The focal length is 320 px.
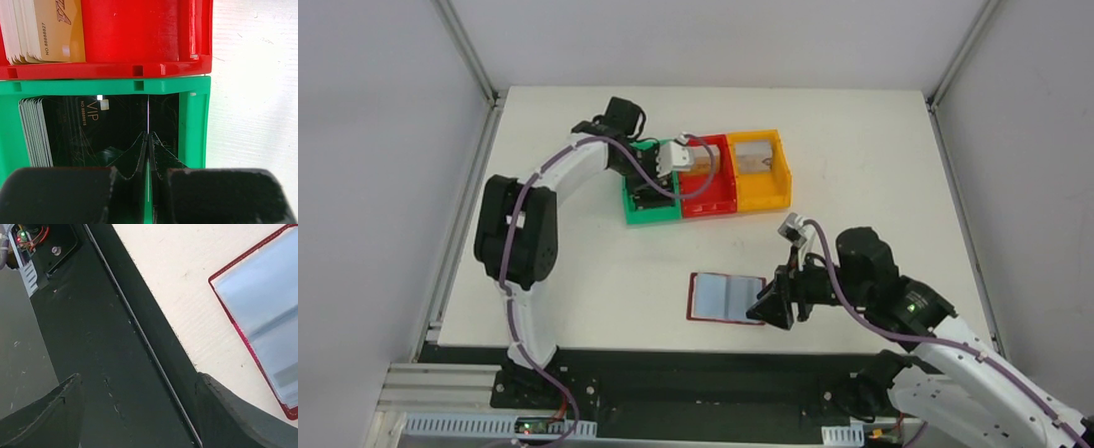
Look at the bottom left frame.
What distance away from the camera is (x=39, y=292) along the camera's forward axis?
0.461 meters

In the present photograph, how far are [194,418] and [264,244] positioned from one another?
0.600 feet

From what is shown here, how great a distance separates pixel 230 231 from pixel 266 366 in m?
0.145

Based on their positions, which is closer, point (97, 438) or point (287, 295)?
point (287, 295)

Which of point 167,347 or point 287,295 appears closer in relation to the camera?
point 287,295

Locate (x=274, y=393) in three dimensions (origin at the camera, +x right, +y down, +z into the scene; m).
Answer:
(0.109, 0.050, 0.280)

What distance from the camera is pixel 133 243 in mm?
397

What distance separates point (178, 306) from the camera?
35.0cm

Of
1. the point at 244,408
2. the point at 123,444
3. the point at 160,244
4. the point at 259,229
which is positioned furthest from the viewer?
the point at 160,244

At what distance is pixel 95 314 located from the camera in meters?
0.402

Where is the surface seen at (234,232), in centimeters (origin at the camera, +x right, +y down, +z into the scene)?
(8.8, -10.6, 33.2)

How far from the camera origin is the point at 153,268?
376 millimetres

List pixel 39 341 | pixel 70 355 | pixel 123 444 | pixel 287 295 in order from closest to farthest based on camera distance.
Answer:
pixel 287 295 → pixel 123 444 → pixel 70 355 → pixel 39 341

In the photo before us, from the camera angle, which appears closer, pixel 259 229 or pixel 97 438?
pixel 259 229

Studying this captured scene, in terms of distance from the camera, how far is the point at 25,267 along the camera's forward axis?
0.493 meters

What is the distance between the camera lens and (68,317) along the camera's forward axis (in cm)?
42.4

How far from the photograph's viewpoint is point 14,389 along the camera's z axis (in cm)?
45.4

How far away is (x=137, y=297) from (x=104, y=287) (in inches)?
2.01

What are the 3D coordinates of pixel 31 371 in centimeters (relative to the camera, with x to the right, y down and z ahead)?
(-16.4, 5.0, 44.3)

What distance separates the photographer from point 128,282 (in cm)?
39.3

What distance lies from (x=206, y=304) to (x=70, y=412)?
0.242 meters

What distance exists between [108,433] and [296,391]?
0.203 m

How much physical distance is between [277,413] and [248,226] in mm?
184
